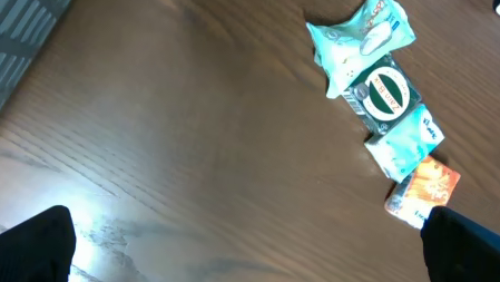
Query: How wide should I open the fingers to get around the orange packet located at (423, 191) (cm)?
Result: About 5.1cm across.
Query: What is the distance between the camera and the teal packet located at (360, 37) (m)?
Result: 0.358m or so.
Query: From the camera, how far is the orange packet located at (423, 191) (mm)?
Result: Close to 379mm.
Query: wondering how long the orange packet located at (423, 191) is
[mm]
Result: It measures roughly 74mm.
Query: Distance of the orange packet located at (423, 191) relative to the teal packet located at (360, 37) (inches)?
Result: About 6.9in, straight-line.
